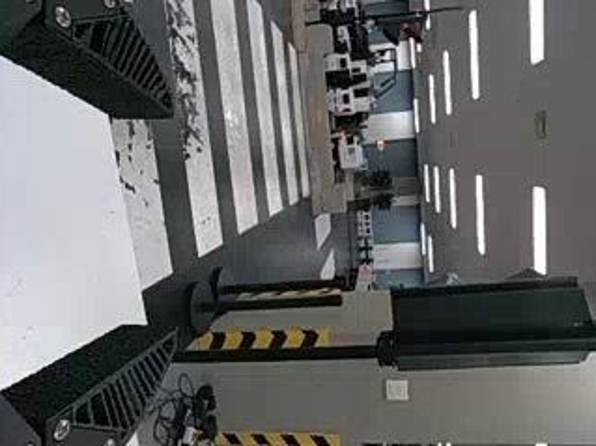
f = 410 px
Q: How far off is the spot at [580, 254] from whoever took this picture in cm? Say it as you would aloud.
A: three hundred seven centimetres
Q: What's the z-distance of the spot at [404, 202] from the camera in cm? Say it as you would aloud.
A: one thousand three hundred ninety-four centimetres
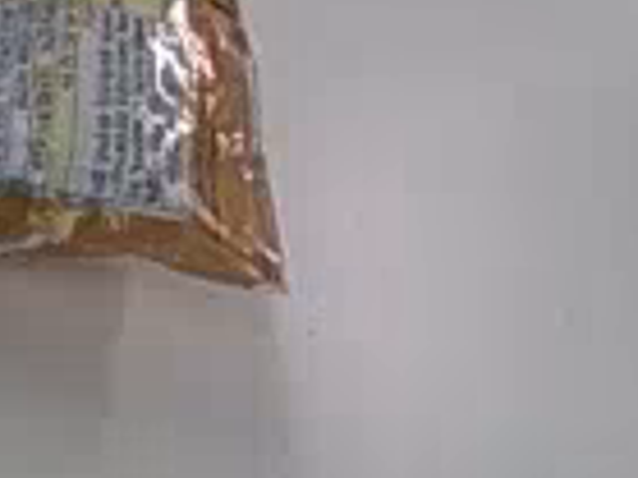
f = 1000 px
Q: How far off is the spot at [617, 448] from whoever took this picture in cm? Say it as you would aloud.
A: thirty-two centimetres
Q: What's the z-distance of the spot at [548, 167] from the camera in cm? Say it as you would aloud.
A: thirty-eight centimetres
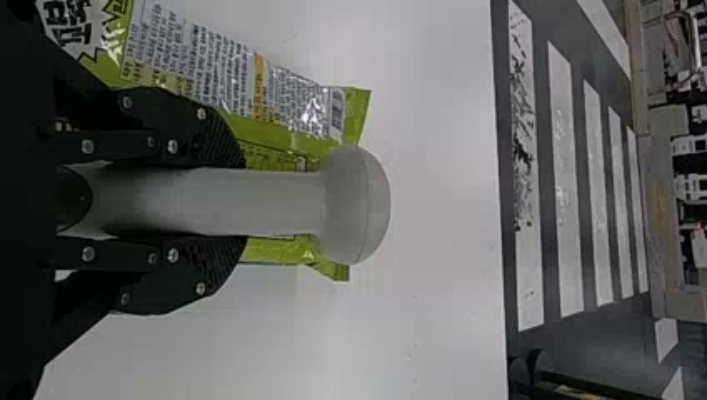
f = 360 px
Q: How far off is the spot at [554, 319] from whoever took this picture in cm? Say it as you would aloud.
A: two hundred sixty centimetres
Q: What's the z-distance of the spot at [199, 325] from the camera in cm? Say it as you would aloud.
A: twenty-five centimetres
